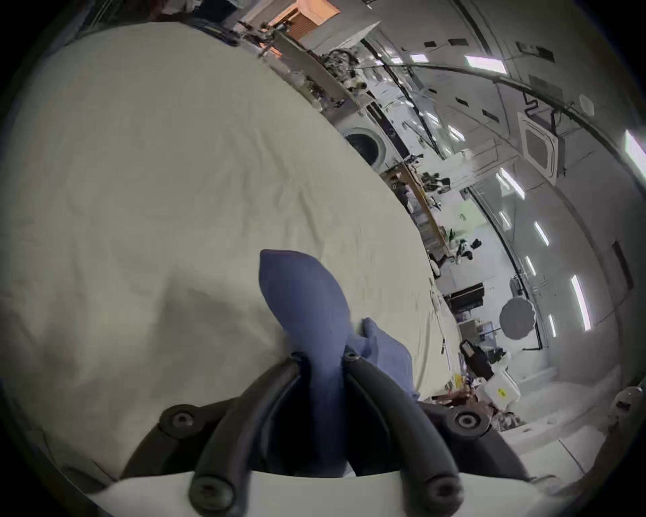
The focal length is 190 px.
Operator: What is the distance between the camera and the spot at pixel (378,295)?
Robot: 42 cm.
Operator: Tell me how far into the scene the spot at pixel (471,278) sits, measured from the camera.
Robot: 404 cm.
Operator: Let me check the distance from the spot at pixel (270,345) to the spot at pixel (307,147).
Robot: 46 cm.
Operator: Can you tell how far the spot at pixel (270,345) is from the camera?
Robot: 19 cm.
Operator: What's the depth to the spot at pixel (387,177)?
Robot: 166 cm.
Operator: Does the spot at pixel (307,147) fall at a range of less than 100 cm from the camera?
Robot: Yes.
